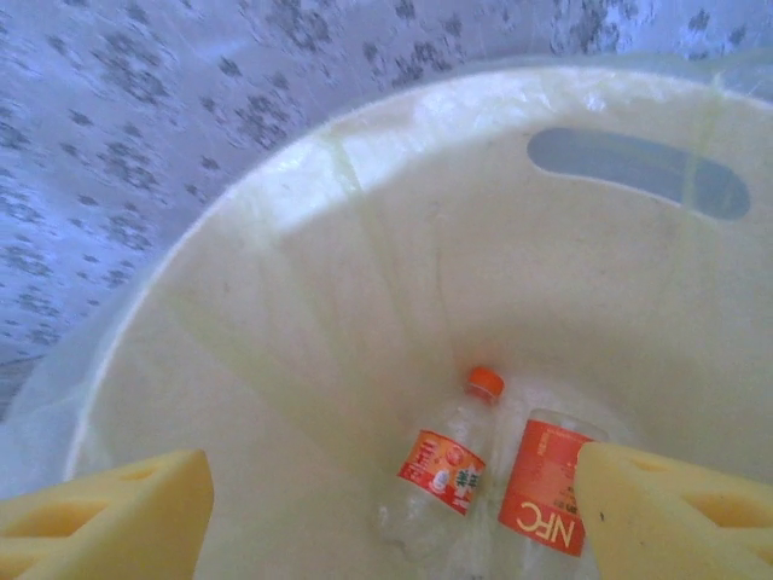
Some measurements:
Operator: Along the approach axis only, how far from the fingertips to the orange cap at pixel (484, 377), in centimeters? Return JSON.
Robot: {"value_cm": 26.3}
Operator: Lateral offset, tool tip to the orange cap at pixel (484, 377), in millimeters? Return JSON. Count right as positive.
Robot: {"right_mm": 82}
